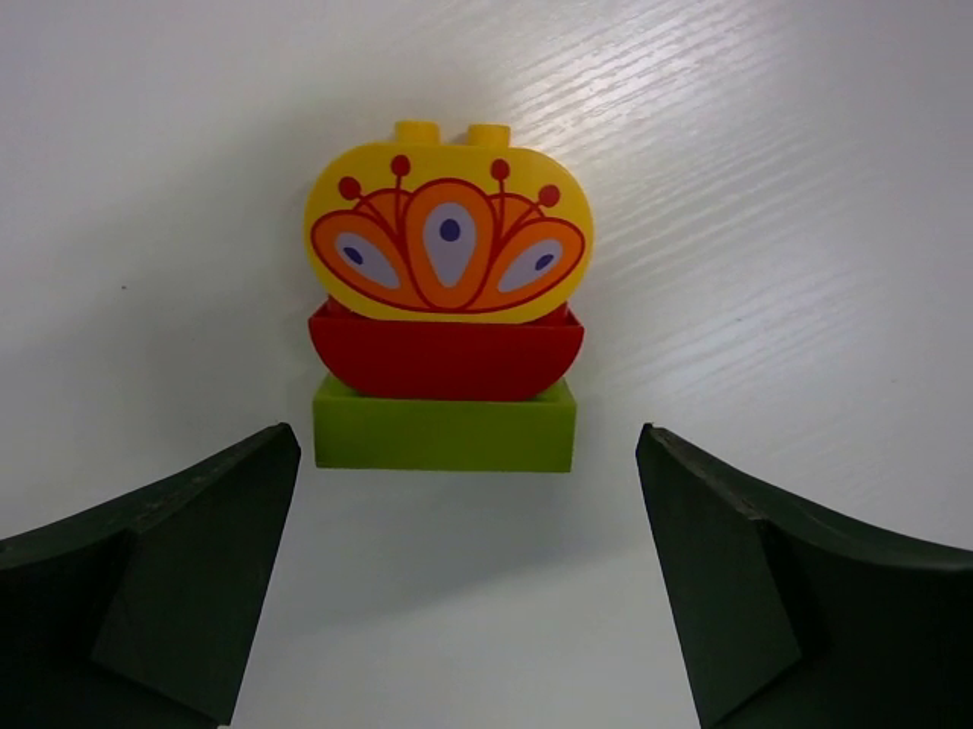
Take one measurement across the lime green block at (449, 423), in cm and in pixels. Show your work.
Physical span ≈ 6.2 cm
Endpoints: (315, 421), (573, 426)
Span in pixels = sqrt((573 - 315)^2 + (426 - 421)^2) = 258 px
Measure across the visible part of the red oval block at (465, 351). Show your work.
Physical span ≈ 6.1 cm
Endpoints: (314, 348), (577, 354)
Span in pixels = sqrt((577 - 314)^2 + (354 - 348)^2) = 263 px
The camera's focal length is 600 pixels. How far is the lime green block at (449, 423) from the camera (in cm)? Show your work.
Depth = focal length * physical span / span in pixels = 600 * 6.2 / 258 = 14.4 cm
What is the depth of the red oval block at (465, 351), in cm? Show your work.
Depth = focal length * physical span / span in pixels = 600 * 6.1 / 263 = 13.9 cm
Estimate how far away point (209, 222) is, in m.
0.155
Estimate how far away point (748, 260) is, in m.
0.163
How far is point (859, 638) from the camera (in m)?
0.061
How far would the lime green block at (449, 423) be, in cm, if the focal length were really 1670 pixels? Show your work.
Depth = focal length * physical span / span in pixels = 1670 * 6.2 / 258 = 40.1 cm
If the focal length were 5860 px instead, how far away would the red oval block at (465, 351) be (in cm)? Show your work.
Depth = focal length * physical span / span in pixels = 5860 * 6.1 / 263 = 135.9 cm
